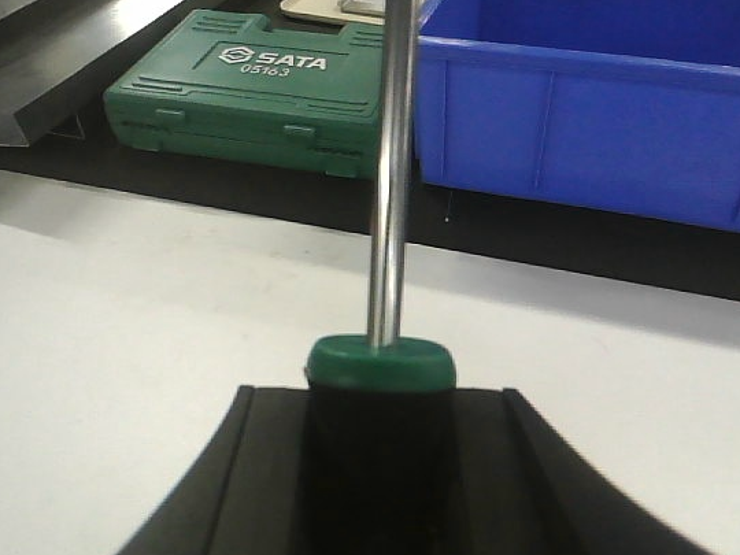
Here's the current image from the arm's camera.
Q: Which would the camera see as farther away: pixel (x=48, y=439) or pixel (x=215, y=166)?
a. pixel (x=215, y=166)
b. pixel (x=48, y=439)
A: a
Q: How much distance lies between pixel (x=132, y=524) and pixel (x=139, y=67), point to point?
a. 21 in
b. 30 in
A: a
Q: Compute the norm of the vector from pixel (x=373, y=552) to pixel (x=589, y=198).
a. 15 in
b. 41 in
c. 9 in
d. 25 in
A: d
Q: What distance is there between pixel (x=48, y=439) and pixel (x=215, y=166)?
a. 14 in
b. 8 in
A: a
Q: Is pixel (x=373, y=552) at a shallower depth than pixel (x=132, y=524)?
a. No
b. Yes
A: b
Q: Give me the range from the camera to pixel (x=147, y=548).
a. 3 in
b. 4 in
c. 6 in
A: a
